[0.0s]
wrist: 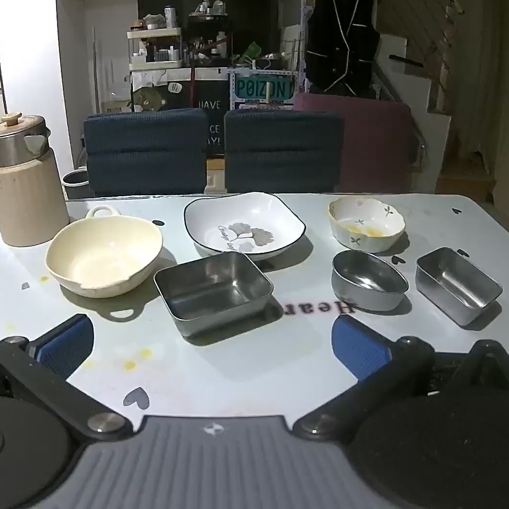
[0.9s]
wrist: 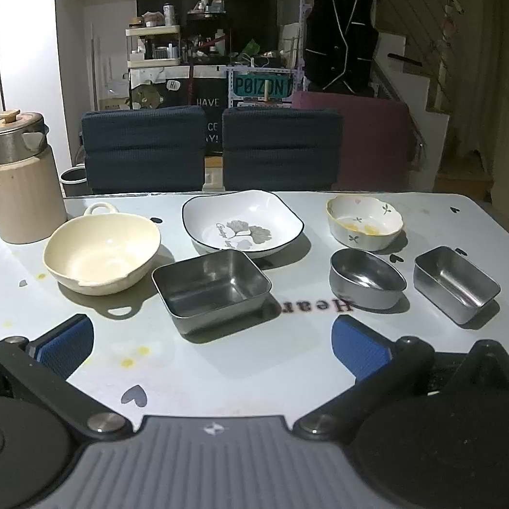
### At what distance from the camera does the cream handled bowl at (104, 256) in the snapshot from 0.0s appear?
The cream handled bowl at (104, 256) in the snapshot from 0.0s sits about 23.6 inches away.

